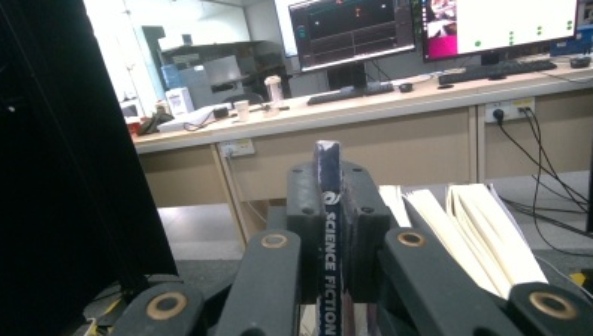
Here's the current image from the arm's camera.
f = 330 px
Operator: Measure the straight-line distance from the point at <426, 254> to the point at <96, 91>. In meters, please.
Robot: 1.459 meters.
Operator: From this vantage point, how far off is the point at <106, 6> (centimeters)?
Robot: 410.8 centimeters.
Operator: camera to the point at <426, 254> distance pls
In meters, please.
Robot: 0.066 meters.
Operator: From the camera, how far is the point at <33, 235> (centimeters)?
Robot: 124.7 centimeters.
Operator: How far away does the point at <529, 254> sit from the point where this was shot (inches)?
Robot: 5.8 inches.
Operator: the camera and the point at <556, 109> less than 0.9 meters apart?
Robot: No.
